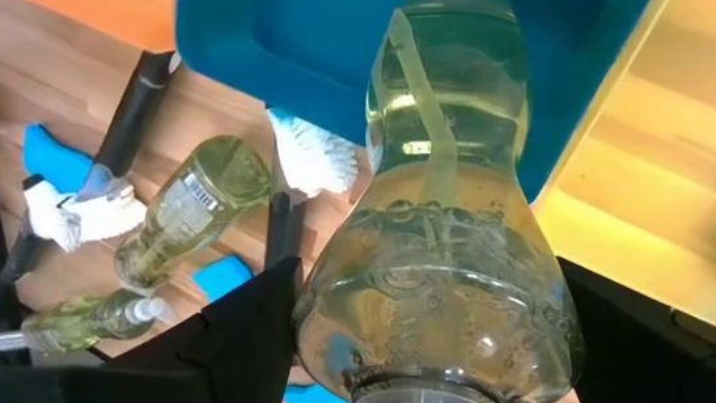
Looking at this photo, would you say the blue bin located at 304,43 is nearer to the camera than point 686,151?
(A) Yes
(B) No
(B) No
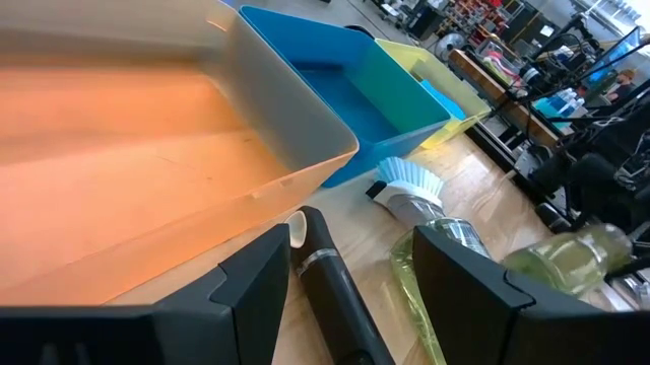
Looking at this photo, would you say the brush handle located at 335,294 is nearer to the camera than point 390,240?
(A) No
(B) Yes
(B) Yes
